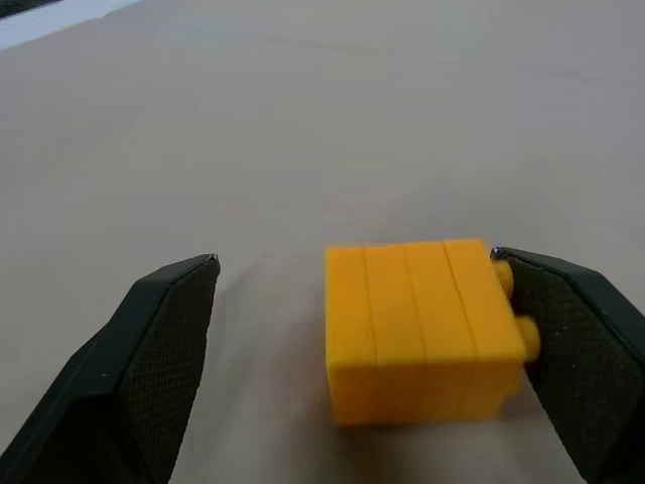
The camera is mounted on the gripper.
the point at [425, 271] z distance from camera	4 in.
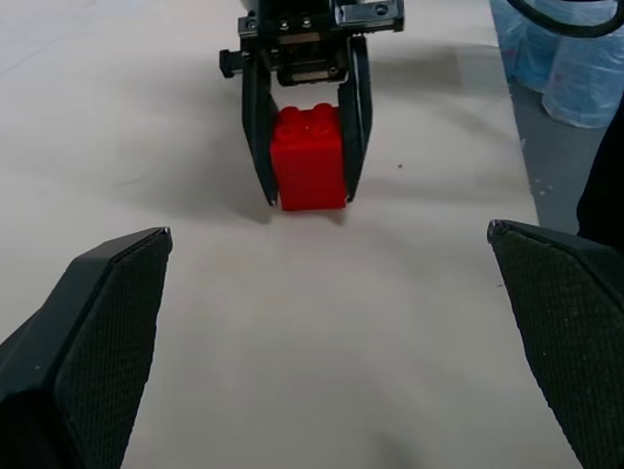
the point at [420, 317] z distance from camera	7 in.
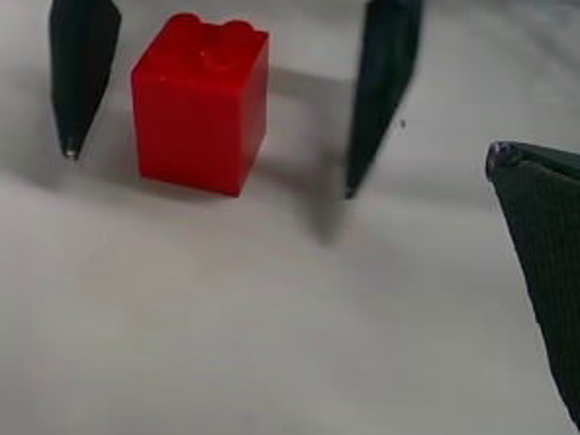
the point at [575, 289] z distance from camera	4 in.
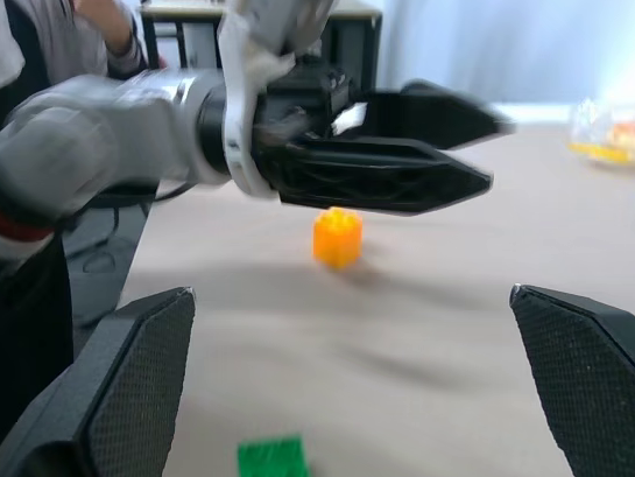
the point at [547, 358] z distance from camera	3 in.
